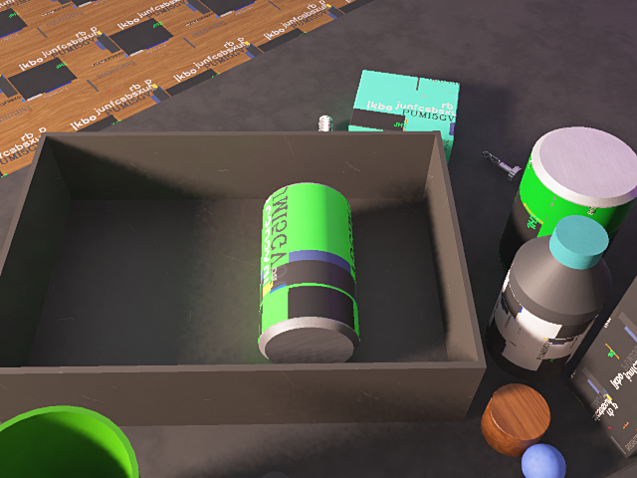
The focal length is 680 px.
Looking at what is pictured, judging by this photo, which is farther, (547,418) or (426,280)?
(426,280)

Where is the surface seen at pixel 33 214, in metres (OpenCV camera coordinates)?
(-0.202, -0.017, 0.483)

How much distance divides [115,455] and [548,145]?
331 millimetres

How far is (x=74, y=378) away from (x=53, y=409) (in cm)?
6.1

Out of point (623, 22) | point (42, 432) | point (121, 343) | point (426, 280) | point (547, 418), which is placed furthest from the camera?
point (623, 22)

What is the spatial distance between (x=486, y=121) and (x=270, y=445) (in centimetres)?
36.4

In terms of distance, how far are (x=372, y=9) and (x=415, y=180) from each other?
0.281 m

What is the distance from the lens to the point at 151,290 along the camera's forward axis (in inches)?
20.10

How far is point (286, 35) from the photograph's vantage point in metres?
2.291

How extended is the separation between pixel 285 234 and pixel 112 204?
0.582 feet

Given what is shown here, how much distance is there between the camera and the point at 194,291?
51.0 centimetres

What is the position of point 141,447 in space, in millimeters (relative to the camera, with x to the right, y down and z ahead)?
(-114, 134, 439)

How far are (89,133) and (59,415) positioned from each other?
244 mm

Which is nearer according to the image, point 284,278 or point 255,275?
point 284,278

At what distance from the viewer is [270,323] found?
430 mm

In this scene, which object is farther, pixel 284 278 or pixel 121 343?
pixel 121 343

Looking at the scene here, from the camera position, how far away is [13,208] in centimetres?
56.2

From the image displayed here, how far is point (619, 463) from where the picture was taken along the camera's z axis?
43.7 cm

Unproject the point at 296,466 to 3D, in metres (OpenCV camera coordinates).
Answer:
(-0.014, 0.144, 0.432)

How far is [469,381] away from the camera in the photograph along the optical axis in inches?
16.06

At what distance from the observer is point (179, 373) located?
392 mm

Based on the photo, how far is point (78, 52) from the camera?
7.270 feet

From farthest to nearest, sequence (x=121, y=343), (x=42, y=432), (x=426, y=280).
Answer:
(x=426, y=280) → (x=121, y=343) → (x=42, y=432)
